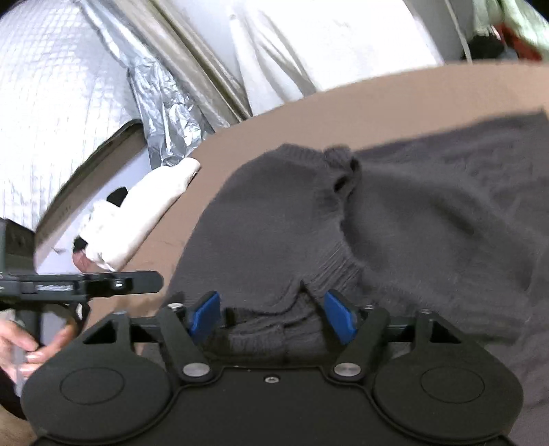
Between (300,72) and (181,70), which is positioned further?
(181,70)

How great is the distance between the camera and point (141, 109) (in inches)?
44.06

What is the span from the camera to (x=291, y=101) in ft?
3.127

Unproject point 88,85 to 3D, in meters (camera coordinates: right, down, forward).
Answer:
(-0.910, -0.743, 0.802)

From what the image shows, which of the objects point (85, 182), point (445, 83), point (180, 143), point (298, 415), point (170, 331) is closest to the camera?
point (298, 415)

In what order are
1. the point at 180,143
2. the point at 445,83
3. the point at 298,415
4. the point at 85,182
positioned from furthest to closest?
the point at 180,143 → the point at 85,182 → the point at 445,83 → the point at 298,415

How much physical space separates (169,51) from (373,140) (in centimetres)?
137.6

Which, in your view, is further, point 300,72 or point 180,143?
point 180,143

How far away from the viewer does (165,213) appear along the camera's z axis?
1.902 feet

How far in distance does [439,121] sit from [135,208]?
660mm

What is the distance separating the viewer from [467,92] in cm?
26.6

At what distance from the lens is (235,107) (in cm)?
135.5

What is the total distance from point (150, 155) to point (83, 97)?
50.9 cm

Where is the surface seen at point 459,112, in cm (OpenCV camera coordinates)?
(24.7, -17.2, 24.6)

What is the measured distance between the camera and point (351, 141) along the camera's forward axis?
32.9cm

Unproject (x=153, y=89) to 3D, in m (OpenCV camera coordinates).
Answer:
(-0.679, -0.823, 1.099)

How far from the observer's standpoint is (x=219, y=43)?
1.175 m

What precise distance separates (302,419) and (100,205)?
3.471ft

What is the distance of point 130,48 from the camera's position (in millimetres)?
935

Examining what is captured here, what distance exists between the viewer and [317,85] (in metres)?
0.776

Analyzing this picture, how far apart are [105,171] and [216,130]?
0.668 metres

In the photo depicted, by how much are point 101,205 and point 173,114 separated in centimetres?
67.8

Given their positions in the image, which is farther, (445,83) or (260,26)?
(260,26)
